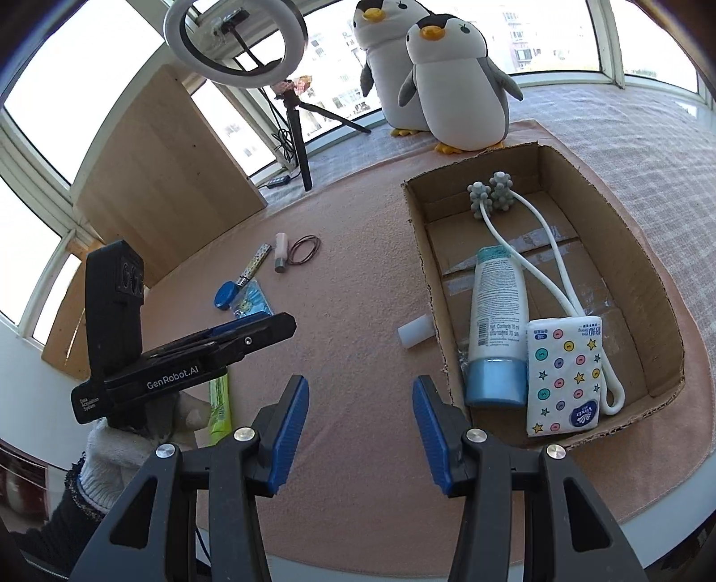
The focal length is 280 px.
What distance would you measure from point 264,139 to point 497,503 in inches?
25.85

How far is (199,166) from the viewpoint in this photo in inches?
17.47

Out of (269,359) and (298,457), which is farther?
(269,359)

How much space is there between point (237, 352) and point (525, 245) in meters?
0.260

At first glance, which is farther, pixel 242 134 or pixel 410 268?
pixel 242 134

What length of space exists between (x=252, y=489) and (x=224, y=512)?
0.057 feet

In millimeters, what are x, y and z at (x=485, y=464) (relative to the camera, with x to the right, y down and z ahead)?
(35, 43, 62)

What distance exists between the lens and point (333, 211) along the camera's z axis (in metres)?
0.399

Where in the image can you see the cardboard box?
(645, 251)

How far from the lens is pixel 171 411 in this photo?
6.06 inches

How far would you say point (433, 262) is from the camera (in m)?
0.253

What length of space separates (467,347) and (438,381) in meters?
0.037

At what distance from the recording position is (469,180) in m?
0.249

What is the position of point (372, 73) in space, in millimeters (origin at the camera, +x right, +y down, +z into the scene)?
(24, -416, 350)

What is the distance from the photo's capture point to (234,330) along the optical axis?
16.4 centimetres

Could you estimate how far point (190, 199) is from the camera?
50.0cm

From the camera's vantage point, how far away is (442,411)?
3.60 inches

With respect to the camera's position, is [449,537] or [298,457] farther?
[298,457]
